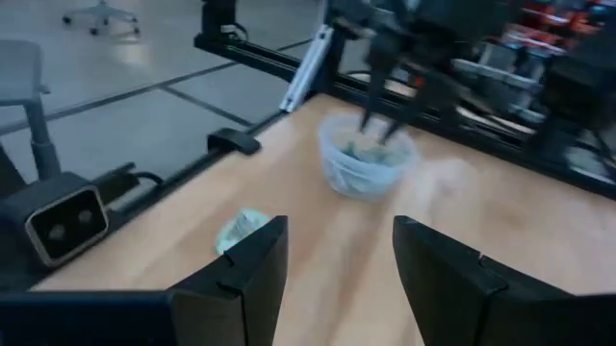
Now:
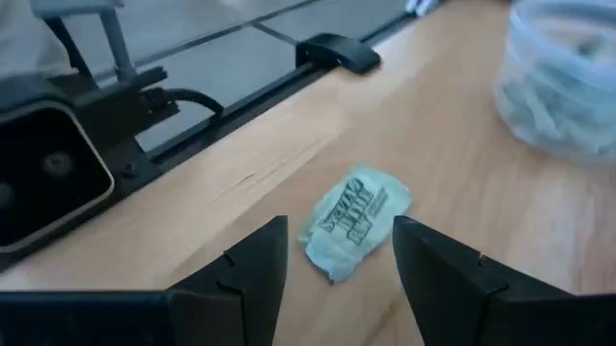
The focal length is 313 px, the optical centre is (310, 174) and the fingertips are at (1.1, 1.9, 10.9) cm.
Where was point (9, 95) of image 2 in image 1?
[72, 183]
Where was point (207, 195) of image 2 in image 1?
[157, 230]
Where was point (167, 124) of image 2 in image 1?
[132, 191]
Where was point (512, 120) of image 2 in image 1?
[330, 179]
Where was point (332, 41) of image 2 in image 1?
[230, 135]
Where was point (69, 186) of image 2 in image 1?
[87, 227]
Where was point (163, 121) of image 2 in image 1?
[130, 190]
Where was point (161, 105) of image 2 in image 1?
[130, 182]
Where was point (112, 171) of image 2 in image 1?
[107, 219]
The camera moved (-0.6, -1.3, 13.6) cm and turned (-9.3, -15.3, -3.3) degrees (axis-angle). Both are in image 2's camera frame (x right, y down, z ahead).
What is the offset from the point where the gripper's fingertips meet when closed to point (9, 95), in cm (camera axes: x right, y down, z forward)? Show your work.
Match in image 1: (72, 183)
Lens distortion: small
With the camera's turn undone = (72, 183) rotated by (9.3, 15.3, 3.3) degrees = (183, 124)
Parallax in x = 183 − 9 = 174 px
Pixels from centre = 183 − 310 = -127 px
Depth = (focal length × move right − pixels from centre × move ahead) / parallax = (313 × (-0.6) − (-127) × 13.6) / 174 = (-187.8 − (-1727.2)) / 174 = 1539.4 / 174 = 8.8 cm
Right of the camera = (x − centre x) × depth / focal length = (9 − 310) × 8.8 / 313 = -8.5 cm
Down from the camera = (y − centre y) × depth / focal length = (95 − 174) × 8.8 / 313 = -2.2 cm
Offset = (right, down, depth) − fingertips = (-8.5, -2.2, 8.8) − (1.1, 1.9, 10.9) = (-9.6, -4.1, -2.1) cm
Between the fingers? no
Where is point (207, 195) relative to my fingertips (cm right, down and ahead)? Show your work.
Match in image 1: (157, 230)
Lens distortion: small
With the camera's turn undone = (157, 230) rotated by (9.3, 15.3, 3.3) degrees = (251, 170)
Parallax in x = 251 − 207 = 44 px
Pixels from centre = 251 − 310 = -59 px
Depth = (focal length × move right − pixels from centre × move ahead) / parallax = (313 × (-0.6) − (-59) × 13.6) / 44 = (-187.8 − (-802.4)) / 44 = 614.6 / 44 = 14.0 cm
Right of the camera = (x − centre x) × depth / focal length = (207 − 310) × 14.0 / 313 = -4.6 cm
Down from the camera = (y − centre y) × depth / focal length = (195 − 174) × 14.0 / 313 = 0.9 cm
Offset = (right, down, depth) − fingertips = (-4.6, 0.9, 14.0) − (1.1, 1.9, 10.9) = (-5.7, -1.0, 3.1) cm
Between the fingers? no
